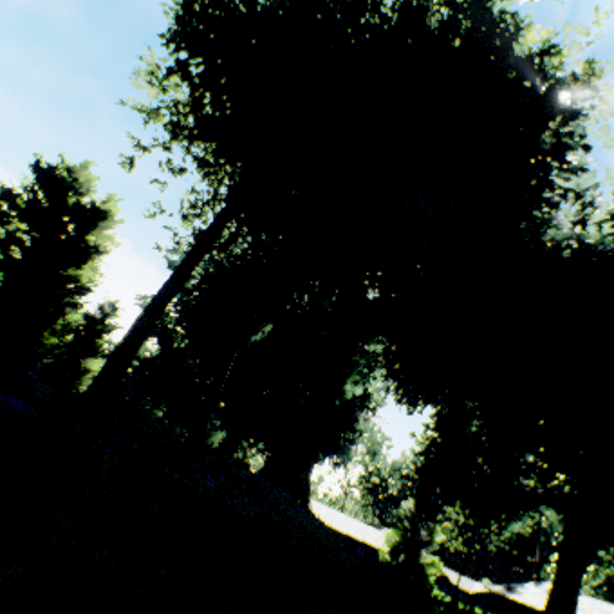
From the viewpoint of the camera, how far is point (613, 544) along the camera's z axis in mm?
34471

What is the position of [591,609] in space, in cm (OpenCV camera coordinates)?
(1924, 2046, 3892)

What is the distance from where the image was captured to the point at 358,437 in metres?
56.6

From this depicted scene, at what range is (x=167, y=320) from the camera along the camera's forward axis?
6057cm

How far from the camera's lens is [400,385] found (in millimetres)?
35637

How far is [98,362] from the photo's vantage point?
60.4m

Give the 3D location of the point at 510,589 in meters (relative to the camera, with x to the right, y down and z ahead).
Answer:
(14.82, 20.59, 42.10)

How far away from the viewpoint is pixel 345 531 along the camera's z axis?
74709 mm

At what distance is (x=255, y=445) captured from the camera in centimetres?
6456

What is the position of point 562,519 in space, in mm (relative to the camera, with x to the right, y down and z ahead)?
(16014, 13297, 35995)

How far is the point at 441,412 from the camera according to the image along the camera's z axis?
41.4 metres

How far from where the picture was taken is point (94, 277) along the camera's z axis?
52.9 m
